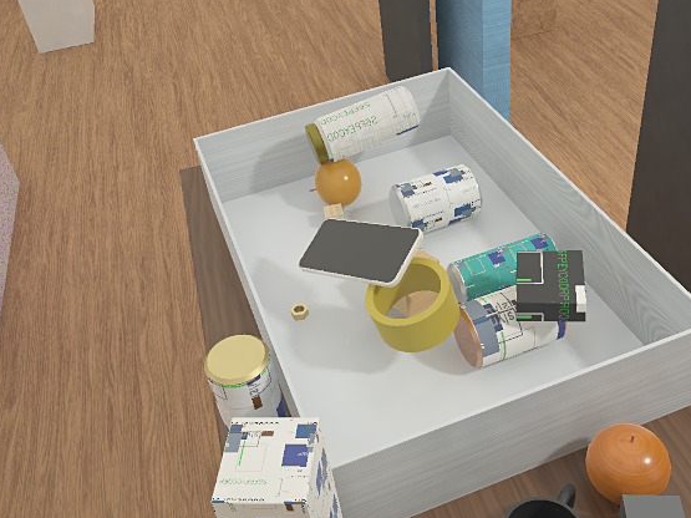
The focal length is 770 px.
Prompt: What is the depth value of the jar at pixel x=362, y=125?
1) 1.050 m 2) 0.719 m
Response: 1) 1.050 m

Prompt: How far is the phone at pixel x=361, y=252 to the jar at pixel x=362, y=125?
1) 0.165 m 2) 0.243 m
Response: 2) 0.243 m

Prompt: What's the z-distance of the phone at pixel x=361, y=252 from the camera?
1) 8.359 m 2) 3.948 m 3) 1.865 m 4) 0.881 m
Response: 4) 0.881 m

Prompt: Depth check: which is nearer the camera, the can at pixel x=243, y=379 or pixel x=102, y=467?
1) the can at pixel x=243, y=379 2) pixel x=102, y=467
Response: 1) the can at pixel x=243, y=379

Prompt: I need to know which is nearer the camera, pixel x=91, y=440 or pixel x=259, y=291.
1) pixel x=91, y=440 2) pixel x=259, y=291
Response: 2) pixel x=259, y=291

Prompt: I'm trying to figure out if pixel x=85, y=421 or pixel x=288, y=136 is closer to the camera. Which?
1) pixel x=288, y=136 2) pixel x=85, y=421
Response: 1) pixel x=288, y=136

